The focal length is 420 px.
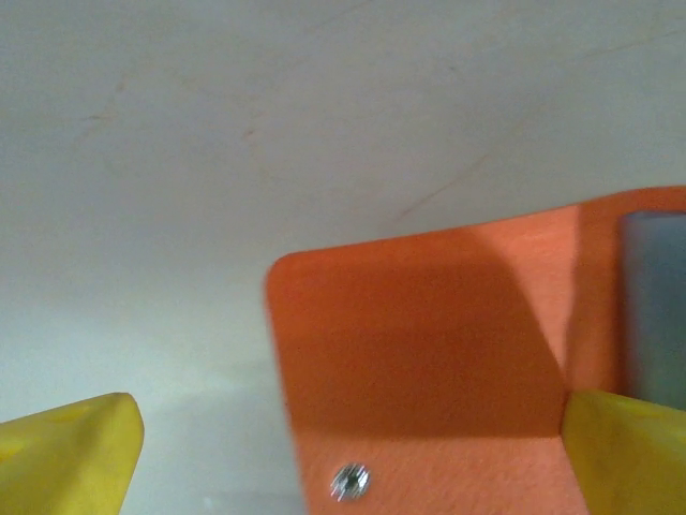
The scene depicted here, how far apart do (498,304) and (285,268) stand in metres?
0.056

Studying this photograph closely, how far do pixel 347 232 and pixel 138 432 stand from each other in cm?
6.8

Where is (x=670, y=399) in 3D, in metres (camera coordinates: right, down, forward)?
(0.066, 0.029, 0.084)

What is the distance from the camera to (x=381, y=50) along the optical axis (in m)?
0.095

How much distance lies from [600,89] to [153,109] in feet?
0.363

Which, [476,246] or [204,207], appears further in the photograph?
[204,207]

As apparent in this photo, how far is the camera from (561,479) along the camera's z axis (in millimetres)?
99

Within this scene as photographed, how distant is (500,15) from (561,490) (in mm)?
108

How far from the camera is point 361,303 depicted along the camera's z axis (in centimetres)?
10.7

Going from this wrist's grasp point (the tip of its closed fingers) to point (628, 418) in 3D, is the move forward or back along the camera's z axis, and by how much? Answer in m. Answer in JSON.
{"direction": "back", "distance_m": 0.019}

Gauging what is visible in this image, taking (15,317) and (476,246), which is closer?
(476,246)

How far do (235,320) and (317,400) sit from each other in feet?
0.113

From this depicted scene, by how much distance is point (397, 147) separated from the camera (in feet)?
0.327

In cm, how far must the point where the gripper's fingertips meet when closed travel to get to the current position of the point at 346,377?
2.0

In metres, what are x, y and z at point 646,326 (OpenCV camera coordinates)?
(0.062, 0.014, 0.085)

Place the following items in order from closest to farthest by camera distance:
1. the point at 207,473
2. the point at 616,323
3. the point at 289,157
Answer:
the point at 616,323 < the point at 289,157 < the point at 207,473

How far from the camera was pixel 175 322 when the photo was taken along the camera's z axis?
0.446ft

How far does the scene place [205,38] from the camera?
0.107m

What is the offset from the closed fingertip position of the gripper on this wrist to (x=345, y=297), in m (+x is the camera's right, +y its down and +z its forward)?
(-0.001, -0.024, 0.016)

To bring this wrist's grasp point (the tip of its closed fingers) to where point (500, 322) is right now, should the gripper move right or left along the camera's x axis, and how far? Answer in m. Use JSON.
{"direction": "right", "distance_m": 0.033}

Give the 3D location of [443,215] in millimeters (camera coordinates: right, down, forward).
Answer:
(24, -10, 100)

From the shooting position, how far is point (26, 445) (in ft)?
0.229

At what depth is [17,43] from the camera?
0.415 ft

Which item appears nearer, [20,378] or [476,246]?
[476,246]

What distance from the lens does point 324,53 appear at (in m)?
0.099

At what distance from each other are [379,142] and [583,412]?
0.073 metres

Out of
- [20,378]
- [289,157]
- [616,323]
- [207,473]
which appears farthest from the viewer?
[20,378]
